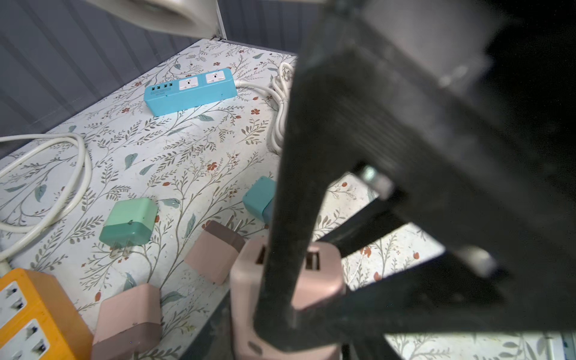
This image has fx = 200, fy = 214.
<question>Calculate the distance from the point at x=159, y=304 to the point at x=201, y=244. Measure in millimetres. Just the number.</question>
<answer>62</answer>
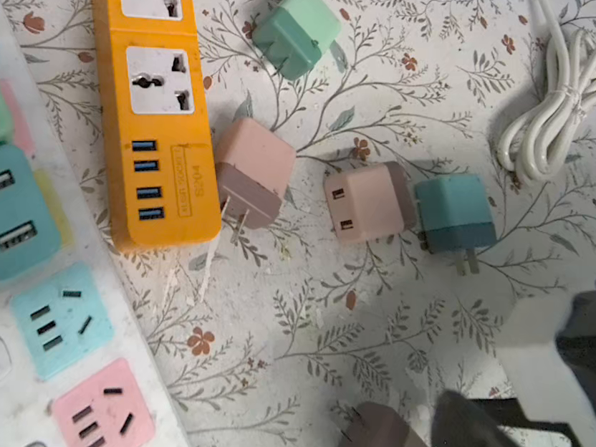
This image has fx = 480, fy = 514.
<question>Calculate the distance from the point at x=243, y=5 to the point at x=295, y=8. Measure in millimetres. Just the number.</question>
<answer>37</answer>
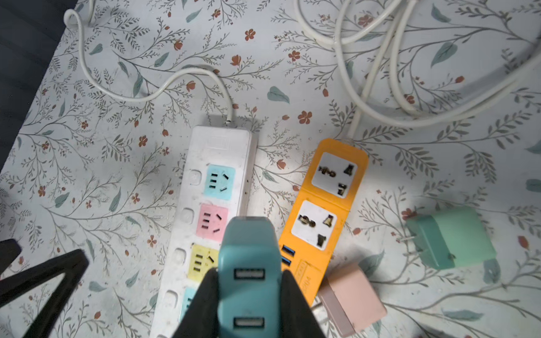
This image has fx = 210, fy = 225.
<question>Calculate the distance from the point at x=451, y=119 to the point at x=134, y=35. Measure in millimetres. Just the number.</question>
<answer>459</answer>
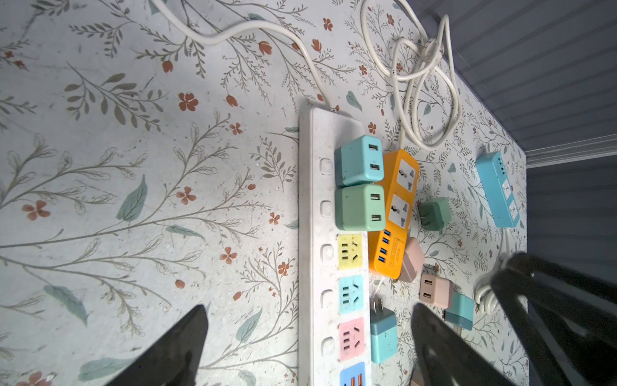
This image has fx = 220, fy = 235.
<question>Calculate the distance from the point at x=302, y=169 to the point at x=128, y=201. Measure in millimetres. Just the number.</question>
<answer>152</answer>
